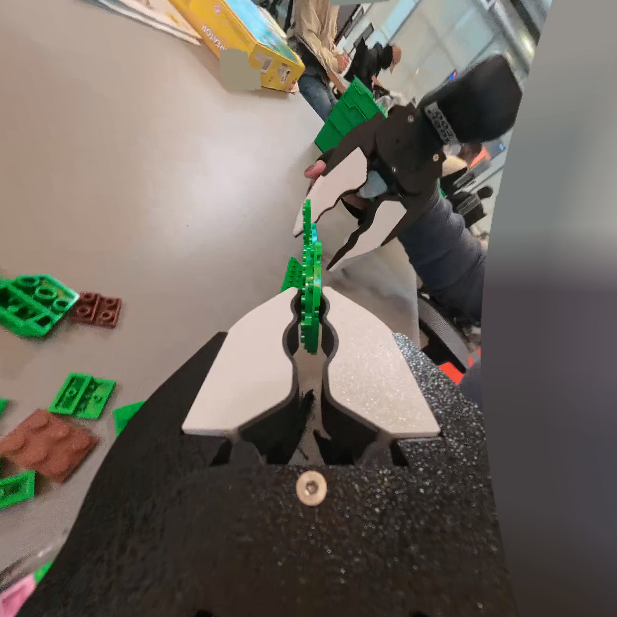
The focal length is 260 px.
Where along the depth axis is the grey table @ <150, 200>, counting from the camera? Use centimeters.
18.5 centimeters

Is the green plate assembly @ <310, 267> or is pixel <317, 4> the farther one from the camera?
pixel <317, 4>

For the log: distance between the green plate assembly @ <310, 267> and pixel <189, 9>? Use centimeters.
53.7 centimeters

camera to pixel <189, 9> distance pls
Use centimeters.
39.2 centimeters

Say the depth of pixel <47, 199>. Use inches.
5.5 inches

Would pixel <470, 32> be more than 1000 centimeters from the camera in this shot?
no

